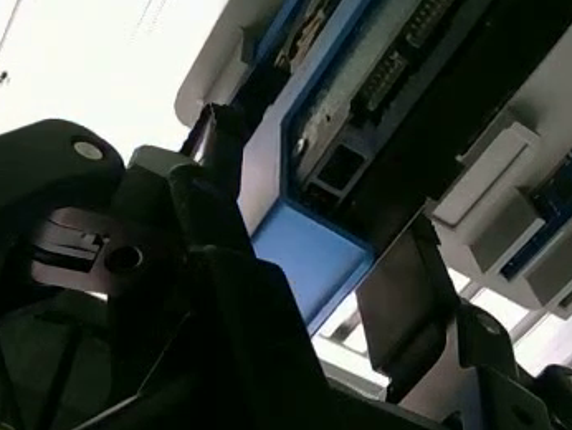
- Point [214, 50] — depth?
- 26.1 centimeters
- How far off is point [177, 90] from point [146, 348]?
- 19.1 centimeters
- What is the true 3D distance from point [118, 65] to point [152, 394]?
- 21.3 centimeters
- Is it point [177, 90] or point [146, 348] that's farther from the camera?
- point [177, 90]
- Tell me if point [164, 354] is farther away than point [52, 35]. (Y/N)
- N
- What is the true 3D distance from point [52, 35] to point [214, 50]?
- 6.5 centimeters
